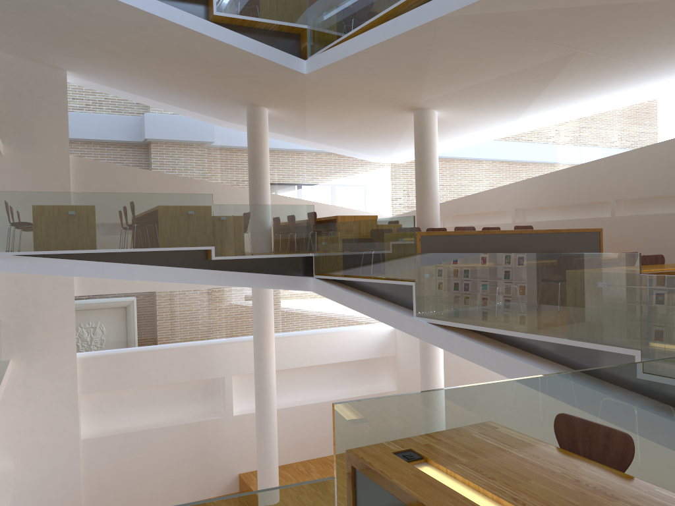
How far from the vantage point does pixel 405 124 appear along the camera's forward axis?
11.6 meters

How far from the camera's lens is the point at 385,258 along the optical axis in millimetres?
7548

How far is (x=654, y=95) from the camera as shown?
8566 mm

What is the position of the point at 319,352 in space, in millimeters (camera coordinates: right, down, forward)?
(-439, 2404, 14166)

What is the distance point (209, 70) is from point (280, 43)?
141 cm

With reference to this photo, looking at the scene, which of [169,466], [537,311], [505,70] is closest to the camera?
[537,311]

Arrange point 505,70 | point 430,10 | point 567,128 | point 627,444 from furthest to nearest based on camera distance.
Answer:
1. point 567,128
2. point 505,70
3. point 430,10
4. point 627,444

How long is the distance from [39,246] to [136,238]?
46.8 inches

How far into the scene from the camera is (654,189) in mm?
8481

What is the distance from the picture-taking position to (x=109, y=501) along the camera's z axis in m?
12.1

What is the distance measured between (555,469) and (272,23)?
27.0ft

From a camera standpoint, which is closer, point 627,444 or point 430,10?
point 627,444

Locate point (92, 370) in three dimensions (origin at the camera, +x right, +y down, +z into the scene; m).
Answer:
(-5.01, 2.41, 11.95)

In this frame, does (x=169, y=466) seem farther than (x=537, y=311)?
Yes

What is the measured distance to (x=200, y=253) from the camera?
28.6 ft

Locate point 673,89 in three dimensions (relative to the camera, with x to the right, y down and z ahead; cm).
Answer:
(477, -232, 831)

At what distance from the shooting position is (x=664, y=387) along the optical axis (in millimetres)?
3195

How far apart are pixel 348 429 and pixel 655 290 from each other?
3.13m

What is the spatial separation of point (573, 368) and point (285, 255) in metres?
4.80

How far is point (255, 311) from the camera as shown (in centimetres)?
1163

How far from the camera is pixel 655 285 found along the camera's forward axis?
14.7ft

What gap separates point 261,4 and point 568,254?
6188 mm
